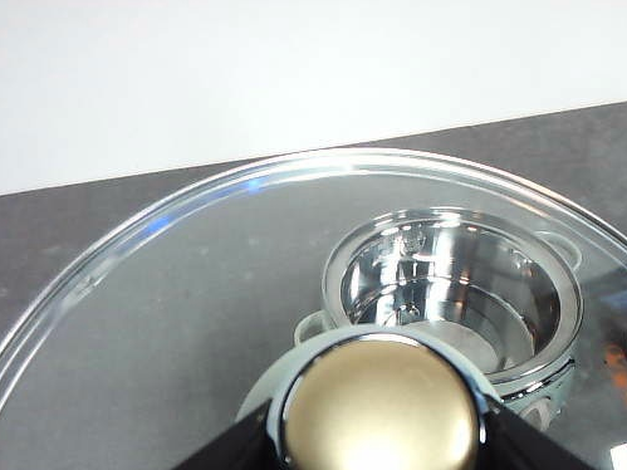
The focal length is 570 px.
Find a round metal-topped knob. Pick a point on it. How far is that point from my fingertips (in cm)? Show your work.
Where the fingertips would meet: pixel (378, 415), depth ≈ 13.3 cm
Round metal-topped knob: pixel (378, 415), depth ≈ 10.3 cm
Forward = object depth - fingertip depth = 10.3 - 13.3 = -3.0 cm
Right of the fingertips ≈ 0.0 cm
Down from the fingertips ≈ -0.6 cm
Distance = √(forward² + right² + down²) = √((-3.0)² + 0.0² + (-0.6)²) = 3.1 cm
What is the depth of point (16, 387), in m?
0.183
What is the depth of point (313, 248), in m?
0.748
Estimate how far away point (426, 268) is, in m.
0.589
